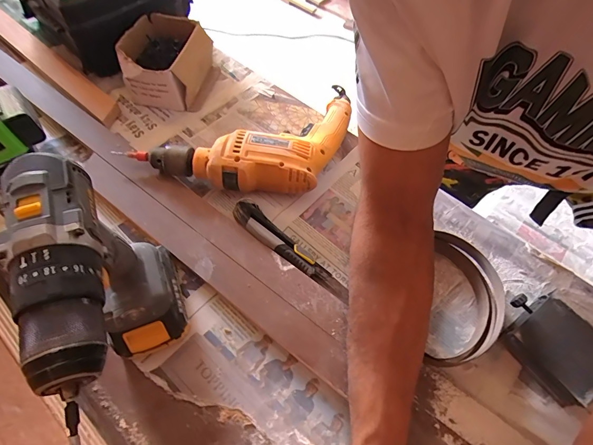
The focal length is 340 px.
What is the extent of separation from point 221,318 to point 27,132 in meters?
0.364

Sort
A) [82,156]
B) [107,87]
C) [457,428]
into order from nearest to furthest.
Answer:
[457,428] < [82,156] < [107,87]

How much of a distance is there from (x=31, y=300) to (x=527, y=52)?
1.093 feet

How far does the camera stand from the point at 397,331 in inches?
11.48

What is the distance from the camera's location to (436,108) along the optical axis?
236mm

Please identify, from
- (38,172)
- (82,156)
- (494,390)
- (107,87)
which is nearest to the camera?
(38,172)

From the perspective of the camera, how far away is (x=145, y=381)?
36.2cm

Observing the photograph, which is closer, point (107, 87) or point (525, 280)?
point (525, 280)

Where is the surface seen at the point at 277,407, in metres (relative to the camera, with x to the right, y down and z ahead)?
(-0.020, 0.195, 0.354)

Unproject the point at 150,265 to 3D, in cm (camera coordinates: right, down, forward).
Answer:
(-15.9, 4.7, 36.4)

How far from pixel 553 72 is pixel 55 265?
334 mm

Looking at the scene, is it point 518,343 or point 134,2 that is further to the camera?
point 134,2

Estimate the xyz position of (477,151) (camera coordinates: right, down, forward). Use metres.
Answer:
(0.173, -0.068, 0.321)

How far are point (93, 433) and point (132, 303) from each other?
0.378 ft

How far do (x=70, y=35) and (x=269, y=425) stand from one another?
0.607 m

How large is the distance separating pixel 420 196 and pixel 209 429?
0.311 metres

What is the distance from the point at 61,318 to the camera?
188 millimetres

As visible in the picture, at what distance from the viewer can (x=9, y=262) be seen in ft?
0.666

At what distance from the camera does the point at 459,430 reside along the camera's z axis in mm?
335

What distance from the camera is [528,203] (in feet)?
2.678

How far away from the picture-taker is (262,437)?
341mm

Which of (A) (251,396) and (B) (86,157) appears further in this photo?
(B) (86,157)

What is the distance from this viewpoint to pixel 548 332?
370mm
